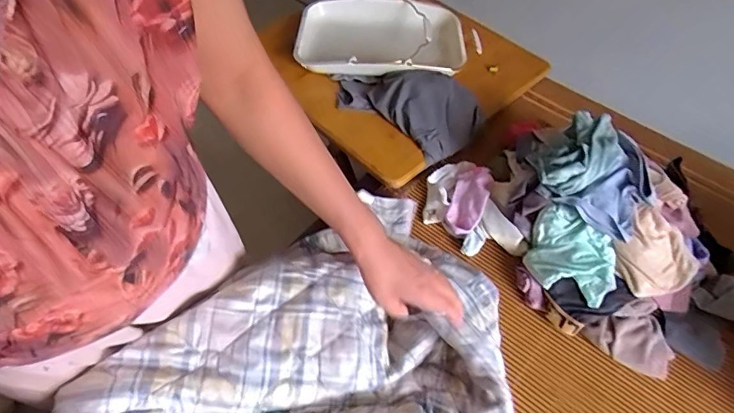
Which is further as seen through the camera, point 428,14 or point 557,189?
point 428,14

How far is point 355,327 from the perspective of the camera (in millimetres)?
649

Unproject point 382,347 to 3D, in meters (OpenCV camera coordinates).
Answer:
(0.021, 0.201, 0.655)

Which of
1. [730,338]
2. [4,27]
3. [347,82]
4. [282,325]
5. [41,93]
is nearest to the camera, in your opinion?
[4,27]

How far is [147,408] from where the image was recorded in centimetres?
53.6

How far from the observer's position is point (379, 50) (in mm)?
1026

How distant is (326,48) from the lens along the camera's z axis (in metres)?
1.06

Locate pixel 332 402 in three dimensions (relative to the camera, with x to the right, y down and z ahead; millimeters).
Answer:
(-51, 285, 668)

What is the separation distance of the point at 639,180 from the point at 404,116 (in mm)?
443

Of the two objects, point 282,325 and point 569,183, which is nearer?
point 282,325

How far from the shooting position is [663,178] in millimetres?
745

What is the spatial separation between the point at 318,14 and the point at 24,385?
935 millimetres

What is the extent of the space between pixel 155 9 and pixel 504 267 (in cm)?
69.6

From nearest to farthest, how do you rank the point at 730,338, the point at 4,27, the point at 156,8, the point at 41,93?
the point at 4,27
the point at 41,93
the point at 156,8
the point at 730,338

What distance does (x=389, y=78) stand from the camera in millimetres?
1000

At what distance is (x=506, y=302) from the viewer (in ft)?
2.61

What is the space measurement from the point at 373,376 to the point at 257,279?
8.25 inches

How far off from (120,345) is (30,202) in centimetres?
36.7

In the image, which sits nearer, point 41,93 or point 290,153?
point 41,93

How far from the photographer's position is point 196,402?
55.6cm

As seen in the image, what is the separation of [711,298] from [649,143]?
0.38 meters

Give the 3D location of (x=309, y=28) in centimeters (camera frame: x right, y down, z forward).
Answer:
(-13.8, -42.6, 109.8)

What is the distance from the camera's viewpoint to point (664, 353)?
70.8cm
